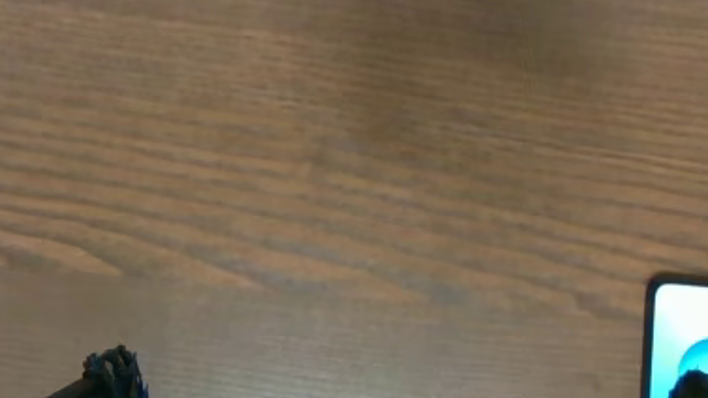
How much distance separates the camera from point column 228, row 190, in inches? Roughly 13.2 in
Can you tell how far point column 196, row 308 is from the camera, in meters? Roughly 0.328 m
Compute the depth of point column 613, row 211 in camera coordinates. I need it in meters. Roughly 0.328 m
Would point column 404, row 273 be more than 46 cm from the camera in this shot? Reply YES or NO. NO
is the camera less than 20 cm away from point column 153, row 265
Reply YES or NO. NO
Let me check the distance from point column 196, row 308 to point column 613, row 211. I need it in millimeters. Roughly 231 mm
